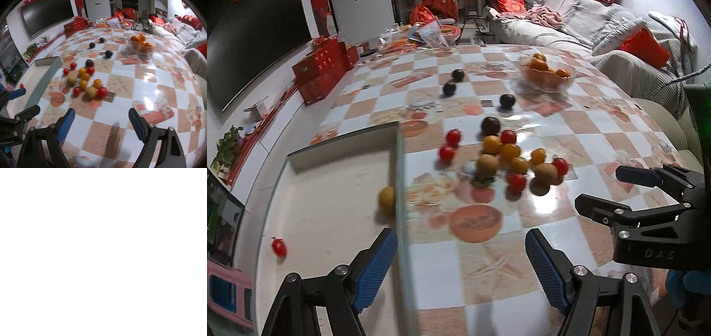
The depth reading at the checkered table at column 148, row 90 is 16.6 centimeters.
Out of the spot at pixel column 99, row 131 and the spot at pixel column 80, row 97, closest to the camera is the spot at pixel column 99, row 131.
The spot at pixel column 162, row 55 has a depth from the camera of 24.2 centimeters.
